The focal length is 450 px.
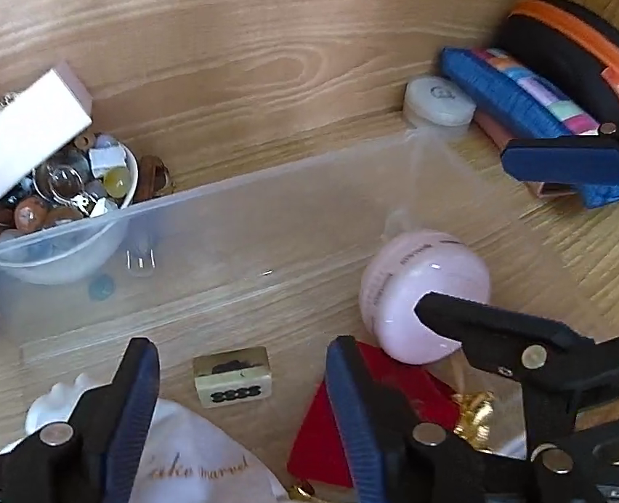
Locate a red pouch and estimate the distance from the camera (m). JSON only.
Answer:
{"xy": [319, 440], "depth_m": 0.185}

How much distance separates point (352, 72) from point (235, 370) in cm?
26.1

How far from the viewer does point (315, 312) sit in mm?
246

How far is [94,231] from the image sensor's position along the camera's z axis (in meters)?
0.19

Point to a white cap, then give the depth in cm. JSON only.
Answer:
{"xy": [438, 105], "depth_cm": 35.9}

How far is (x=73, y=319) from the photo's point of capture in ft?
0.74

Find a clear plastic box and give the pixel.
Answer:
(260, 203)

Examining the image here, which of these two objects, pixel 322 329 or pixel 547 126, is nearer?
pixel 322 329

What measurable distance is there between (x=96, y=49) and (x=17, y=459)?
0.25 meters

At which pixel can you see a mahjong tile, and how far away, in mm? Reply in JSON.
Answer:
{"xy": [232, 379], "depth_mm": 187}

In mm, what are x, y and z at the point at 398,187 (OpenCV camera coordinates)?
(53, -37, 258)

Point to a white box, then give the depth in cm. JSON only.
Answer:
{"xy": [24, 137], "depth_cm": 17.6}

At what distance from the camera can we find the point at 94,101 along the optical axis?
25.1cm

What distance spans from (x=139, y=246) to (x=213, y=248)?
0.129ft

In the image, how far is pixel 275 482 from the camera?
161 millimetres

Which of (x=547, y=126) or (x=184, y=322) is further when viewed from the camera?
(x=547, y=126)

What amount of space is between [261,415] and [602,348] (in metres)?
0.16

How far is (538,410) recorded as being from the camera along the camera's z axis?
9.6cm

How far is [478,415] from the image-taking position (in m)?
0.18

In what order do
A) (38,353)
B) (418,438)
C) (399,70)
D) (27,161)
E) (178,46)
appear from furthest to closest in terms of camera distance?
(399,70)
(178,46)
(38,353)
(27,161)
(418,438)

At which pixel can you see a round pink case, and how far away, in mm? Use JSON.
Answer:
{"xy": [424, 265], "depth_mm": 189}

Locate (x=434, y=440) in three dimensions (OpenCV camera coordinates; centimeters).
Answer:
(2.5, 3.6, 7.9)

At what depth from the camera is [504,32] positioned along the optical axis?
361 mm
